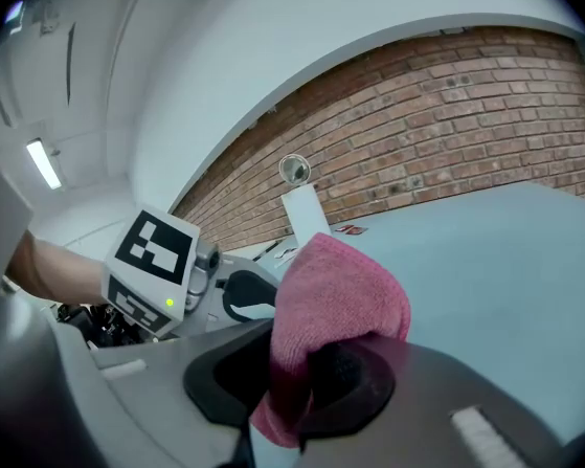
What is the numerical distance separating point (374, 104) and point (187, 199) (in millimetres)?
1746

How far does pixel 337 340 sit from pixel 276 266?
45.9 cm

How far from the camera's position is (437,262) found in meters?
0.21

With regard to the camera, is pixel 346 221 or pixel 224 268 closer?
pixel 224 268

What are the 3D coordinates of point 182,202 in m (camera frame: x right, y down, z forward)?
(-1.248, -0.369, 1.583)

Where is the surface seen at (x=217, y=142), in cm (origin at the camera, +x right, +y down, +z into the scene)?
(-44.3, -54.2, 81.9)

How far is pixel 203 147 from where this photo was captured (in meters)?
0.89

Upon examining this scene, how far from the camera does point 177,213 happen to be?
176.9cm

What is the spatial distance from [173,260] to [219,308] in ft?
0.21

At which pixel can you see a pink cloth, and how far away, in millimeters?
[339, 291], 78 millimeters

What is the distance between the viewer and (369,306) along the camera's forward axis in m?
0.07

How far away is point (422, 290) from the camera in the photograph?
18.2 cm

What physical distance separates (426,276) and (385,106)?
0.66 metres

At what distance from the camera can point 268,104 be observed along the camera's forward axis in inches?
25.18

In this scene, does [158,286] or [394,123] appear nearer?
[158,286]

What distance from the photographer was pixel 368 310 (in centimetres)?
6.9

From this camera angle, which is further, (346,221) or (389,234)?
(346,221)

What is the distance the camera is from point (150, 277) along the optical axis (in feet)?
0.27
